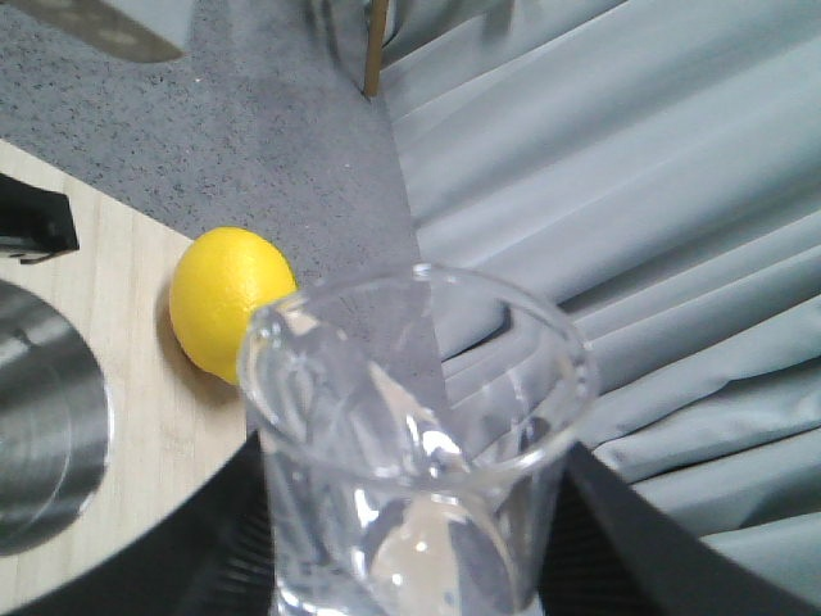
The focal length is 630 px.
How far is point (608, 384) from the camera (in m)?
0.596
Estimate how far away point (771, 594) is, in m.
0.065
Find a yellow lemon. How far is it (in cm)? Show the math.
Position in the image: (232, 302)
Opposite edges: (188, 355), (260, 236)
Size in the image = √((260 − 188)² + (355 − 236)²) = 139 px
Physical size ≈ 7.4 cm
Distance from the camera = focal length × physical size / size in the image = 630 × 7.4 / 139 = 33.5 cm
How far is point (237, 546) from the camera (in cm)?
8.2
